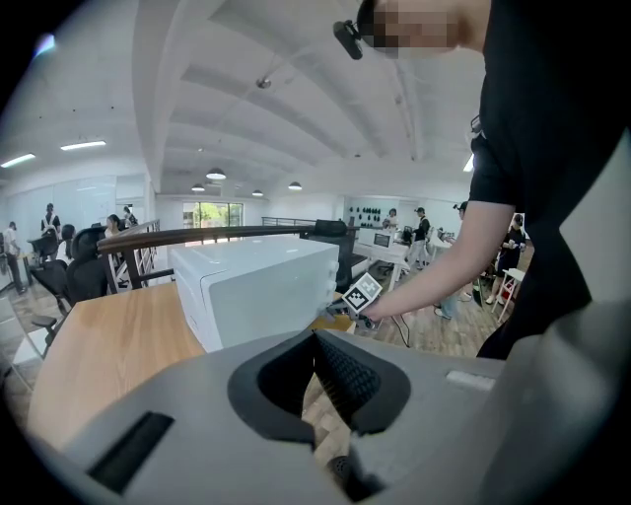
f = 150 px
Point (307, 243) appears at a camera distance of 2ft.
Point (348, 139) appears at a camera distance of 13ft.
Measured from the camera, point (354, 124) is 9ft away.
By my estimate, point (296, 156) is 16ft from the camera.
In this image, the depth of point (301, 206) is roughly 20ft.
